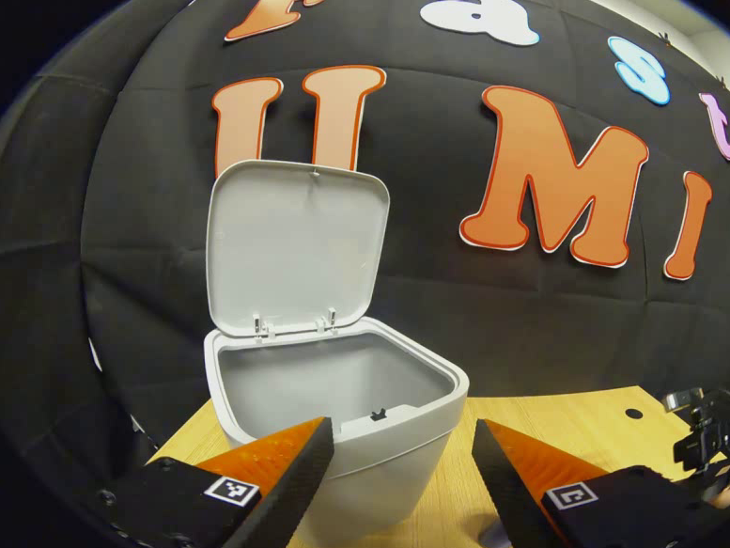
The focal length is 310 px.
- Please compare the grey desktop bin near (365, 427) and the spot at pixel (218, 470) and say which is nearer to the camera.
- The spot at pixel (218, 470).
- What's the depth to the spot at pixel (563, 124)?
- 14.3 inches.
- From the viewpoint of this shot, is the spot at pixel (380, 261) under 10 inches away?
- No.
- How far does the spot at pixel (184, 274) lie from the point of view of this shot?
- 21.0 inches.
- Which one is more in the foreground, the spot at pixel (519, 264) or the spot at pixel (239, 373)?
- The spot at pixel (239, 373).
